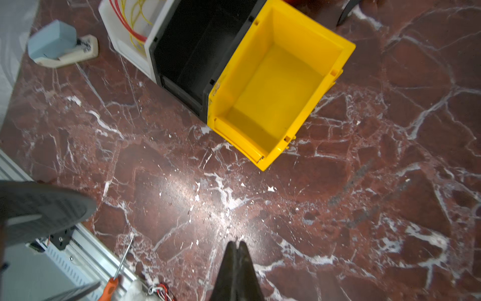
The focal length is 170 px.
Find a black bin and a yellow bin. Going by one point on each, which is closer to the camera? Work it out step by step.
Black bin: at (203, 30), depth ≈ 30.8 cm
Yellow bin: at (289, 58), depth ≈ 27.8 cm
Depths: 27.8 < 30.8
Closer to the camera: yellow bin
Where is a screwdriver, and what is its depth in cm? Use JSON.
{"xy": [111, 286], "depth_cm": 35.8}
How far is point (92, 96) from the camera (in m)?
0.389
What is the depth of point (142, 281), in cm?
36.5
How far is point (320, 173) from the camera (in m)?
0.275
